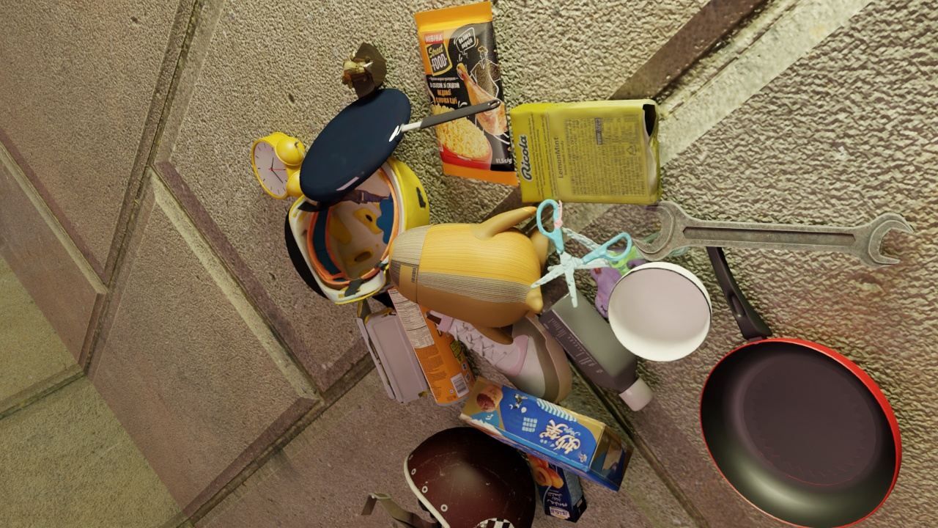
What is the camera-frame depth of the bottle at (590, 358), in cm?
88.7
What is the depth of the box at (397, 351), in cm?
116.4
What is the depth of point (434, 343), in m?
1.048
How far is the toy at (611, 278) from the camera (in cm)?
84.7
